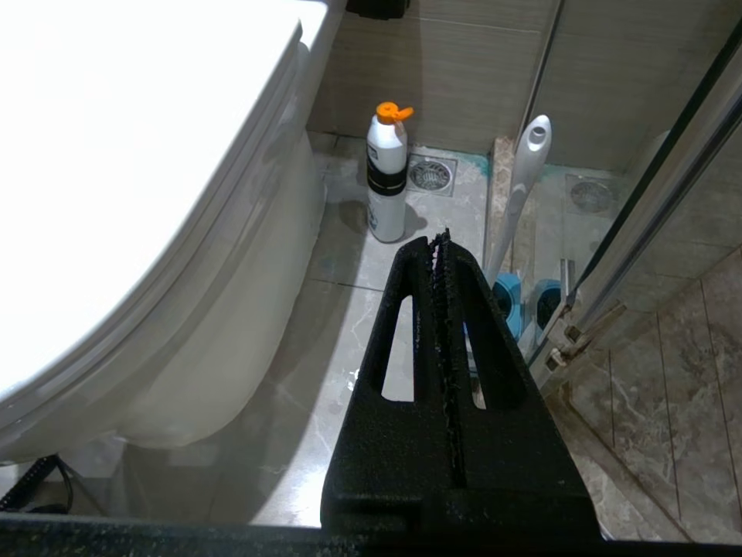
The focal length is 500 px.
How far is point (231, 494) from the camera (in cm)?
58.2
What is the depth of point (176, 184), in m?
0.347
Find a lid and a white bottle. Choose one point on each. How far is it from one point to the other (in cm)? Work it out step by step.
Lid: at (69, 103), depth ≈ 38.6 cm
White bottle: at (386, 134), depth ≈ 64.4 cm
Difference across the image ≈ 25.0 cm
Depth difference = 64.4 - 38.6 = 25.8 cm
Distance = sqrt(difference across the image^2 + depth difference^2) = sqrt(25.0^2 + 25.8^2) = 35.9 cm
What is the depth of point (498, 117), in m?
0.870
